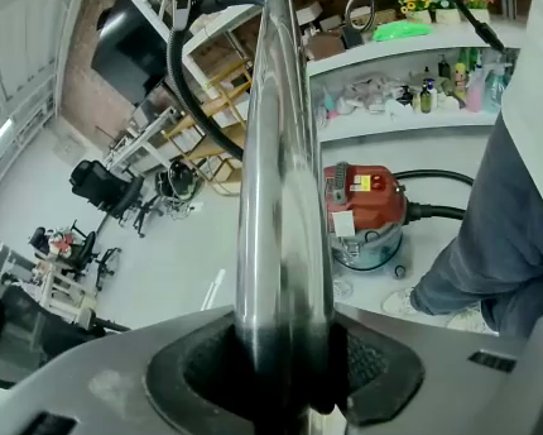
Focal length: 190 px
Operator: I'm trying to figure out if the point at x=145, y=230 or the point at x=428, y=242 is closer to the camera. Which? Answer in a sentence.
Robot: When the point at x=145, y=230 and the point at x=428, y=242 are compared by distance to the camera, the closer is the point at x=428, y=242.
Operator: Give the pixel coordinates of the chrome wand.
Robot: x=277, y=139
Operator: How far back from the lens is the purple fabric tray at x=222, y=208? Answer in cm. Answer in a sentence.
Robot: I don't see any purple fabric tray in this image.
